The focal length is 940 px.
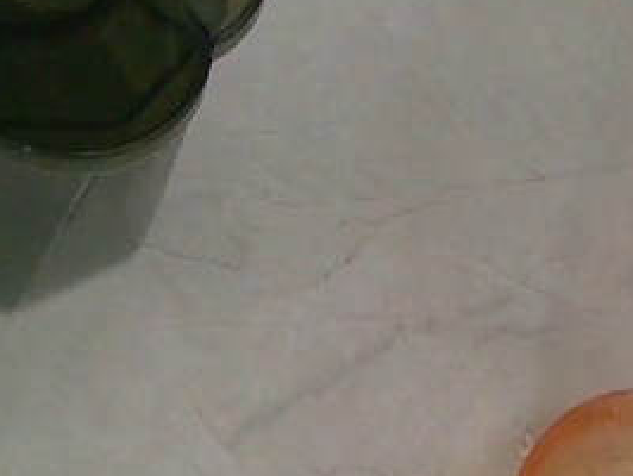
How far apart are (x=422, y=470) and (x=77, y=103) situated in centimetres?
15.5

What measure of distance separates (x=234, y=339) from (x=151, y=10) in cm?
11.2

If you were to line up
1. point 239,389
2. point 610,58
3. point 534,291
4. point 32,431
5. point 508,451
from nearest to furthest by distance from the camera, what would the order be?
point 32,431, point 239,389, point 508,451, point 534,291, point 610,58

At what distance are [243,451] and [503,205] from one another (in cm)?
12.0

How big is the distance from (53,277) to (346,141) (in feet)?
0.324

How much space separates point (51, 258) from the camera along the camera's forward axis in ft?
0.837

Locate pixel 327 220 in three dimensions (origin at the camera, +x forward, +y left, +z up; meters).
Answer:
(0.286, -0.004, 0.005)

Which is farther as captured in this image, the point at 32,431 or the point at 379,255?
the point at 379,255

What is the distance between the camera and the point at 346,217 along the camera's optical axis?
11.36 inches

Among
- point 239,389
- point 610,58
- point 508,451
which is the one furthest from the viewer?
point 610,58

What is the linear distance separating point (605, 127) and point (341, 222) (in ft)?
0.372

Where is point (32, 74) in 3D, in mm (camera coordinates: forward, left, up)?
(165, 47, 27)

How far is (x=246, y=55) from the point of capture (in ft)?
0.970

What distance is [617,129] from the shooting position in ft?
1.105

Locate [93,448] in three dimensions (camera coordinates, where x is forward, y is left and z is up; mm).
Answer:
(242, 57, -55)

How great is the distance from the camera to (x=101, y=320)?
0.254m

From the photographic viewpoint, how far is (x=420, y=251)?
0.293 meters

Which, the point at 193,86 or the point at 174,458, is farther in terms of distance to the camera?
the point at 174,458

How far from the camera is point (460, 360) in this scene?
28.5 cm

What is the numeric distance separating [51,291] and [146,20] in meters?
0.102

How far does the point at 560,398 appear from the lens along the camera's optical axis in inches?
11.53

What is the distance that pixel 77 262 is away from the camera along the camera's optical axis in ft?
0.843
